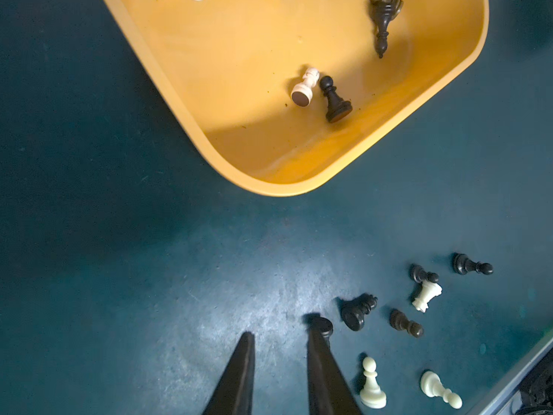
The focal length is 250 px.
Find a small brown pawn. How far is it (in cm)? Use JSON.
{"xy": [401, 324], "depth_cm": 22.7}
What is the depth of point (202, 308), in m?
0.171
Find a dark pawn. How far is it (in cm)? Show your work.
Location: (339, 108)
Endpoints: (332, 78), (340, 119)
Span in the image = √((340 − 332)² + (119 − 78)²) = 42 px
Actual span ≈ 3.2 cm
Depth = focal length × actual span / span in the image = 250 × 3.2 / 42 = 19.0 cm
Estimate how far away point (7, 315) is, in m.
0.134
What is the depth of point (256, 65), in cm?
18.2
